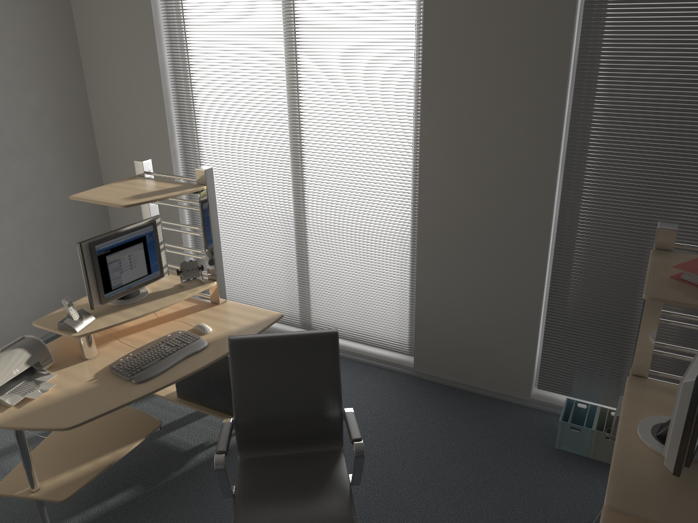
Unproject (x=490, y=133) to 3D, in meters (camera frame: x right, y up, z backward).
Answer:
(0.79, 0.72, -3.39)

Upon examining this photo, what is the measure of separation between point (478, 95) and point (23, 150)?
3.23m

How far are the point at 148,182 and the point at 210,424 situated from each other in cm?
152

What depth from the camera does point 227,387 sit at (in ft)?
11.6

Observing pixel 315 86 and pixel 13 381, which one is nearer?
pixel 13 381

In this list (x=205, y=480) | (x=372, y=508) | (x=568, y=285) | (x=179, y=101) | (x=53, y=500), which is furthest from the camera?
(x=179, y=101)

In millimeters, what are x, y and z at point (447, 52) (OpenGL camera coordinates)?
(545, 1155, -3342)

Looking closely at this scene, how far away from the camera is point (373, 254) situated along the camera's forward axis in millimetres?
4109

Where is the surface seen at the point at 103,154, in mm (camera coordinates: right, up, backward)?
(-1993, 868, -4916)

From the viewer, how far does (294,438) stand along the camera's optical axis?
9.01 ft

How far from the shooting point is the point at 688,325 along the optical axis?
2456 millimetres

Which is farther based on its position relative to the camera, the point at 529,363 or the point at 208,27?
the point at 208,27

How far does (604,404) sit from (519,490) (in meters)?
0.91

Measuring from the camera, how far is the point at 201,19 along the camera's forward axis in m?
4.09

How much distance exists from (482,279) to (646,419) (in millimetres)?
1538

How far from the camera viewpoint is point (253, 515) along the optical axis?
236cm

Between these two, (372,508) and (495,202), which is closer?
(372,508)

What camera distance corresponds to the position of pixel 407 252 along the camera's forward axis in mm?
3977

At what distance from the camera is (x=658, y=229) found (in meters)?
2.35

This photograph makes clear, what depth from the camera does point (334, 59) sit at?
374 cm

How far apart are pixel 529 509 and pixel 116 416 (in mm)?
2280

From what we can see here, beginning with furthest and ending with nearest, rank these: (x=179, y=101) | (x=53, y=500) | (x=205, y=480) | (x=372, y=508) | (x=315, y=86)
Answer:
1. (x=179, y=101)
2. (x=315, y=86)
3. (x=205, y=480)
4. (x=372, y=508)
5. (x=53, y=500)

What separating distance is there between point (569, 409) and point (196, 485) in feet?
7.24
